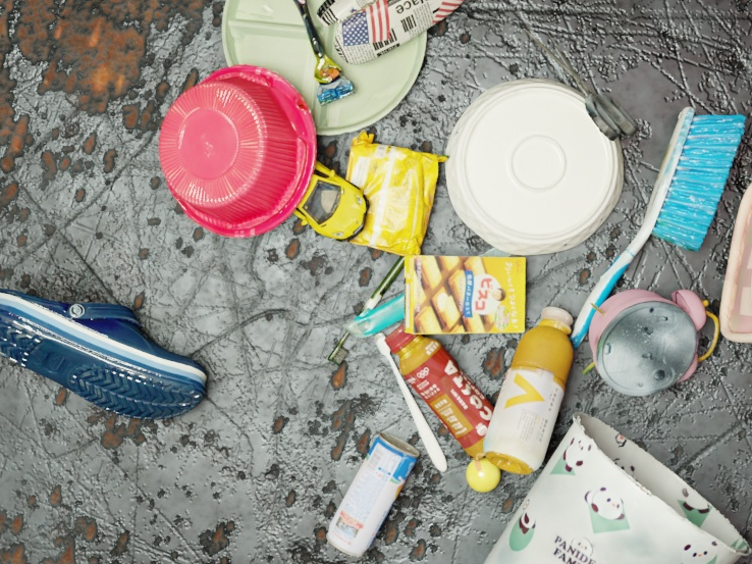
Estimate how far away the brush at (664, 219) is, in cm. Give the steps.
Opposite edges: (694, 111), (574, 347)
Real span across the view ≈ 30.3 cm
Apparent span = √((694 − 574)² + (347 − 111)²) = 265 px
Focal length ≈ 940 px
Distance from the camera = focal length × real span / apparent span = 940 × 30.3 / 265 = 107.5 cm
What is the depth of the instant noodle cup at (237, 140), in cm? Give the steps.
Opposite edges: (237, 65), (237, 237)
Real span across the view ≈ 18.6 cm
Apparent span = 237 − 65 = 172 px
Distance from the camera = focal length × real span / apparent span = 940 × 18.6 / 172 = 101.7 cm
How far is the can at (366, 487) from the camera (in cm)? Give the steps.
Opposite edges: (401, 439), (340, 551)
Real span across the view ≈ 14.6 cm
Apparent span = √((401 − 340)² + (551 − 439)²) = 128 px
Distance from the camera = focal length × real span / apparent span = 940 × 14.6 / 128 = 107.2 cm
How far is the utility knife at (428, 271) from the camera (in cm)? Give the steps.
Opposite edges: (345, 325), (523, 320)
Real span across the view ≈ 20.6 cm
Apparent span = √((523 − 345)² + (325 − 320)²) = 178 px
Distance from the camera = focal length × real span / apparent span = 940 × 20.6 / 178 = 108.8 cm
